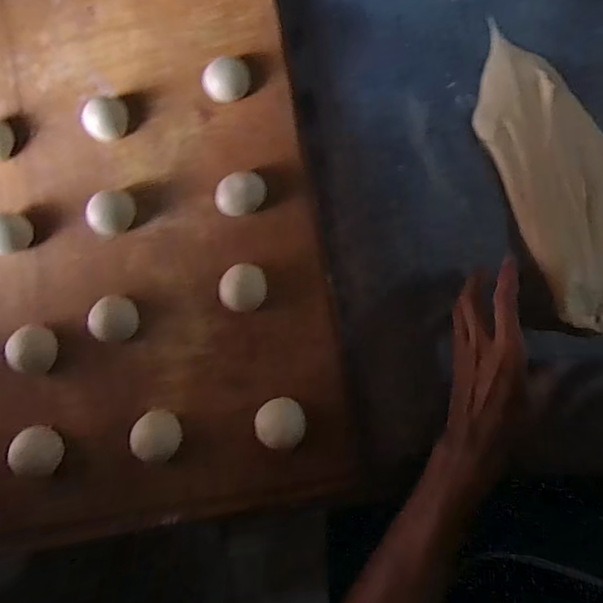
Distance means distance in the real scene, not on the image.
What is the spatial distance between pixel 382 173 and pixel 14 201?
0.37m

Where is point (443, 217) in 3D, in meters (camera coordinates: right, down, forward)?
(0.147, -0.088, 0.467)

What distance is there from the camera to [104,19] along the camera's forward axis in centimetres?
48.3

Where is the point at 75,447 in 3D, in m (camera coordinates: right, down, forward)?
(-0.215, 0.136, 0.482)

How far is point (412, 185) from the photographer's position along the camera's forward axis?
469 millimetres

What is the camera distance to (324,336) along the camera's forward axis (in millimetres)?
463

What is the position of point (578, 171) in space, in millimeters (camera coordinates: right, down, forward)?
(276, -130, 439)

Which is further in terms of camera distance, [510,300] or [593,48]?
[593,48]

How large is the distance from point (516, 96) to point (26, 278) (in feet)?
1.74

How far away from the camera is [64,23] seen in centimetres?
48.9

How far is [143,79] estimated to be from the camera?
467mm

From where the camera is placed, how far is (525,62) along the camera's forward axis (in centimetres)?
44.9

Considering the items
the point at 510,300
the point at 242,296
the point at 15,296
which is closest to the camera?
the point at 510,300

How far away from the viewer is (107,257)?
1.574 feet

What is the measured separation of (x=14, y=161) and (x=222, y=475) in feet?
1.24

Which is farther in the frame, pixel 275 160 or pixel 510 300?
pixel 275 160

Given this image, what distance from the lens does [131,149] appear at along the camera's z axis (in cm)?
46.8

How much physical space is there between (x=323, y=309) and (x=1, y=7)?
1.584ft

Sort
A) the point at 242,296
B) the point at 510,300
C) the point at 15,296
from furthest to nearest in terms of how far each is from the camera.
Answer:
the point at 15,296 → the point at 242,296 → the point at 510,300

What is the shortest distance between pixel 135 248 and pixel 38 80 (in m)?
0.21

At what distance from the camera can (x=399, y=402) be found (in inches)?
18.10

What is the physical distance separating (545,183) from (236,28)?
0.35m
